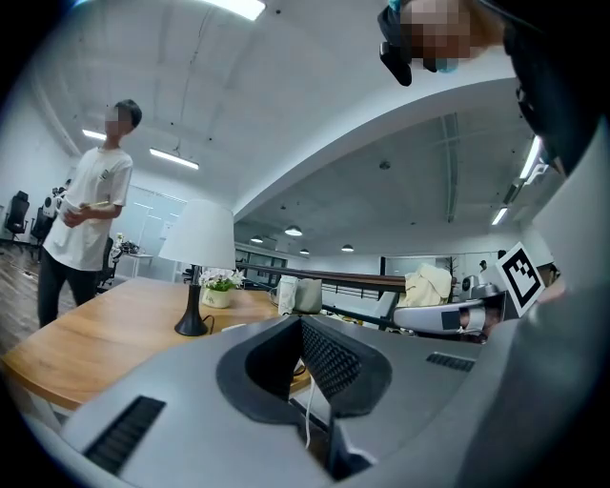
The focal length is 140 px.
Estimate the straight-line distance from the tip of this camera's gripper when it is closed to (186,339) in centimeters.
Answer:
38.8

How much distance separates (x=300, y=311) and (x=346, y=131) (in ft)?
4.713

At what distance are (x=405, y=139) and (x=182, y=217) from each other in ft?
9.418

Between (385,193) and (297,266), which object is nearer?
(385,193)

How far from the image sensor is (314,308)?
2.134 feet

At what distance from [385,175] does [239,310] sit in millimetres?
3291

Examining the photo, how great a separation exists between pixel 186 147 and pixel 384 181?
4999mm

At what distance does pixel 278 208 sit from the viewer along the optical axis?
4.856 m

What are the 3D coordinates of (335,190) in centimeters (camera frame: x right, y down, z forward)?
(81.2, -137.7, 342.6)

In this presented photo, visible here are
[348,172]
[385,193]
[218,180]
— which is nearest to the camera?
[348,172]

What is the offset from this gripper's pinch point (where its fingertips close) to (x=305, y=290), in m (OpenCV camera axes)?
(0.007, 0.182, 0.611)

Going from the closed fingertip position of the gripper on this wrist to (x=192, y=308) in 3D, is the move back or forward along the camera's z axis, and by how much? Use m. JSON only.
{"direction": "forward", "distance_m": 0.208}

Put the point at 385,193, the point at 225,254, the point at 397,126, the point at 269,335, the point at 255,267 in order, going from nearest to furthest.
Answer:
the point at 269,335 < the point at 225,254 < the point at 397,126 < the point at 255,267 < the point at 385,193

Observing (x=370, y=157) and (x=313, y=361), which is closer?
(x=313, y=361)

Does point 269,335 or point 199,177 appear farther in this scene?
point 199,177

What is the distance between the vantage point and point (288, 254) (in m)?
6.752

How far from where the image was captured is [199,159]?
3173mm

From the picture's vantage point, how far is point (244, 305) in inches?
26.83

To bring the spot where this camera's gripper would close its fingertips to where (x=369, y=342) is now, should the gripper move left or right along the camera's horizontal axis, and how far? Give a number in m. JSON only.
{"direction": "right", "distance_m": 0.024}

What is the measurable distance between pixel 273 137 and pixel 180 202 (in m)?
3.005

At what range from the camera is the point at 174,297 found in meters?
0.516

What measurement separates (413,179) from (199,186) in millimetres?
5403

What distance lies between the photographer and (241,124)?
2226 mm

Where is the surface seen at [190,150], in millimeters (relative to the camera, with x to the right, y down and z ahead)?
(-3193, -2699, 3010)

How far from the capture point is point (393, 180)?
2615mm

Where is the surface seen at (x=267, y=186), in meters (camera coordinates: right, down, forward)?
(-0.543, -0.904, 2.087)

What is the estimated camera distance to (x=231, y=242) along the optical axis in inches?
14.56
